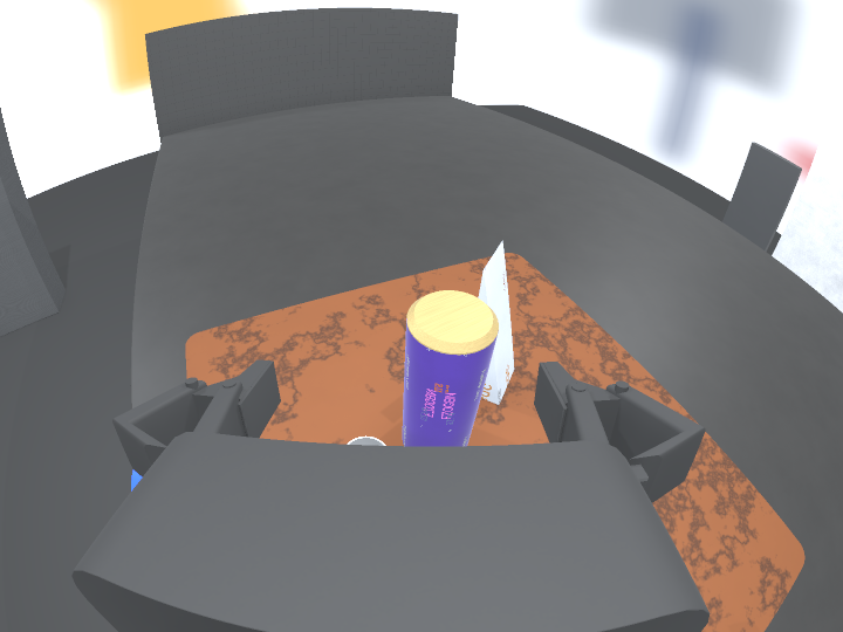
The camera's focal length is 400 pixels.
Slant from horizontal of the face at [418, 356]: 90 deg
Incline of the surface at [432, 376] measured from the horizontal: 90 deg
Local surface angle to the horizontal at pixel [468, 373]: 90 deg
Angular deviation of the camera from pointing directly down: 49 deg
